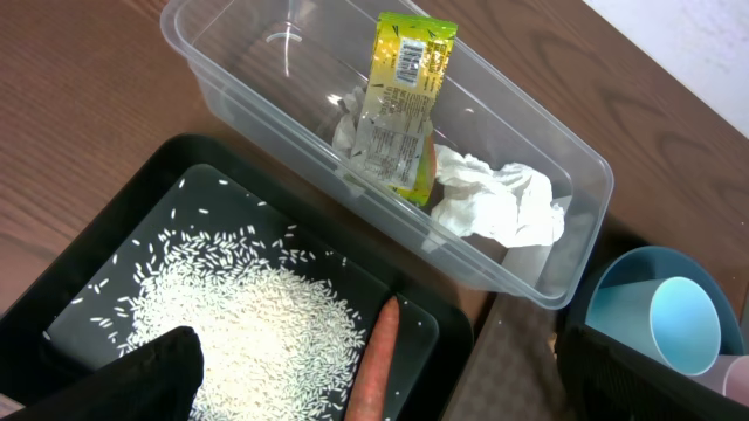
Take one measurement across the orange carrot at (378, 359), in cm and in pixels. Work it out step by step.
Real span ≈ 2.2 cm
Edges: (363, 357), (390, 362)
Span in pixels = √((390 - 363)² + (362 - 357)²) = 27 px
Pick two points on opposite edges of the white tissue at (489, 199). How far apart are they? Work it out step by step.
Real span ≈ 9.8 cm
Edges: (444, 189), (563, 217)
Span in pixels = √((563 - 444)² + (217 - 189)²) = 122 px
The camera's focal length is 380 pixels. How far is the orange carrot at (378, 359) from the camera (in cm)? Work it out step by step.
Depth = focal length × real span / span in pixels = 380 × 2.2 / 27 = 31.0 cm
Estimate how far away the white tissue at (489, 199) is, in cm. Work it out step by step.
Depth = focal length × real span / span in pixels = 380 × 9.8 / 122 = 30.5 cm
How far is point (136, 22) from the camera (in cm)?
30.3
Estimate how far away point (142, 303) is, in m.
0.266
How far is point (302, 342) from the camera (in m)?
0.292
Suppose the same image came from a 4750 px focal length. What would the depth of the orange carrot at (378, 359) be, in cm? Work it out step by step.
Depth = focal length × real span / span in pixels = 4750 × 2.2 / 27 = 387.0 cm
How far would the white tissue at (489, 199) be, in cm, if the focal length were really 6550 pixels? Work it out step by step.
Depth = focal length × real span / span in pixels = 6550 × 9.8 / 122 = 526.1 cm
